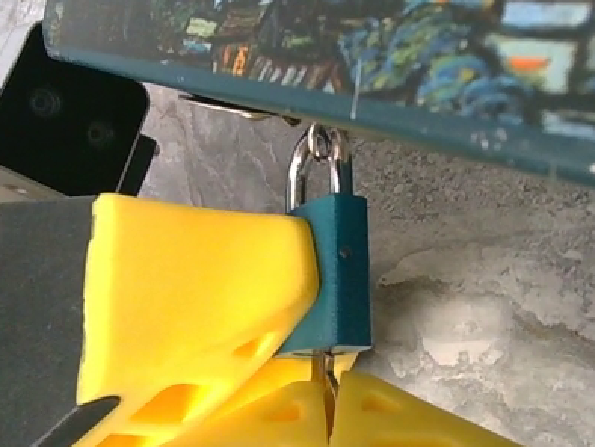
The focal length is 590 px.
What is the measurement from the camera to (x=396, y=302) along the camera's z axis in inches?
5.75

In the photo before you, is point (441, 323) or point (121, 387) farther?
point (441, 323)

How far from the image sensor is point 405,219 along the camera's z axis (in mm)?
146

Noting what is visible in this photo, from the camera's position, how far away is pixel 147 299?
0.294 feet

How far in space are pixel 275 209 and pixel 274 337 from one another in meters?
0.098

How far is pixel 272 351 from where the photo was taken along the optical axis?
98 millimetres

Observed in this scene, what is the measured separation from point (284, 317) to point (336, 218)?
18 millimetres

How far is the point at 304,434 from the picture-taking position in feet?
0.245

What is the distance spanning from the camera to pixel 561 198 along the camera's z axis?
114mm

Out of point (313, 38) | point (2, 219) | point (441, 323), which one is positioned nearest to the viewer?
point (313, 38)

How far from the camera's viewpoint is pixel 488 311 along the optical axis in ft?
0.410

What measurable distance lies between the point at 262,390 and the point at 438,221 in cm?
5.7

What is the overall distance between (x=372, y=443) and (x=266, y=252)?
1.37 inches

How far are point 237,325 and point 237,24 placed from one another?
44 mm

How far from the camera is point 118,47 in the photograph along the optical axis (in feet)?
0.347

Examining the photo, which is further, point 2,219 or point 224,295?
point 2,219

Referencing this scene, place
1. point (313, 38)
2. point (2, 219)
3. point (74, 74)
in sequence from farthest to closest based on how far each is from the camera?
point (74, 74) → point (2, 219) → point (313, 38)

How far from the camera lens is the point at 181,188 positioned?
0.246 m

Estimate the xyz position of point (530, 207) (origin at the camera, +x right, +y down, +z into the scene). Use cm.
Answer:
(4.8, -0.3, 11.9)

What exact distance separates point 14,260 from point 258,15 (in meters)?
0.065

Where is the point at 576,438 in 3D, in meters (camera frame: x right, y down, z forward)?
(0.051, 0.040, 0.108)

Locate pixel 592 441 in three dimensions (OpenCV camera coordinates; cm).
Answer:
(5.3, 3.9, 10.6)
